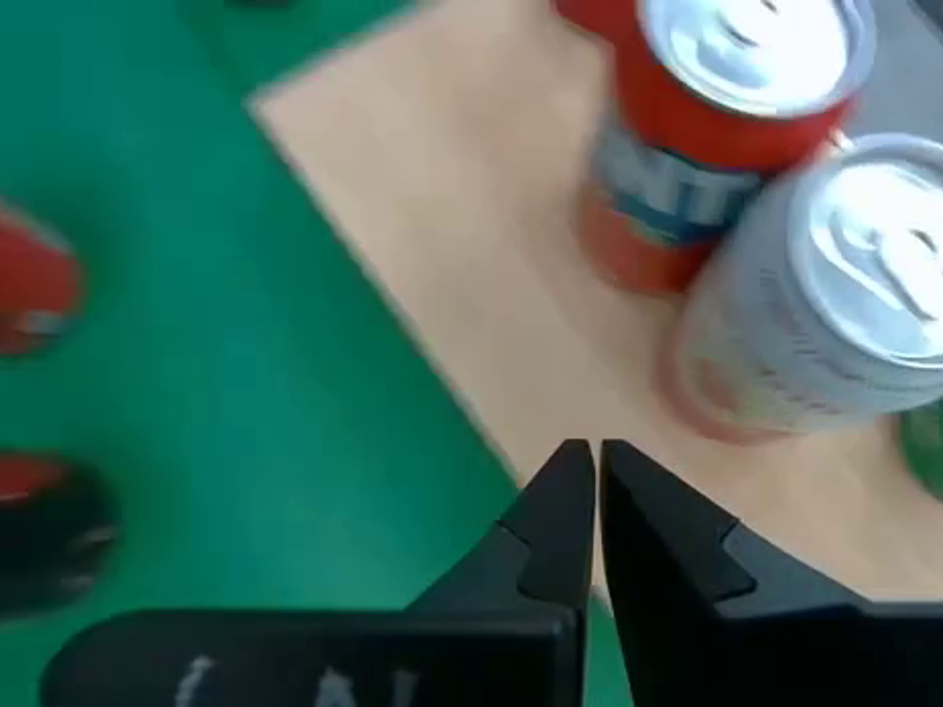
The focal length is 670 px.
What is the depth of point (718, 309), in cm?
17.4
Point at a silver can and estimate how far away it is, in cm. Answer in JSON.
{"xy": [866, 285], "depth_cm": 14.3}
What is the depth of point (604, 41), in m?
0.288
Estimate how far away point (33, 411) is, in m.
0.288
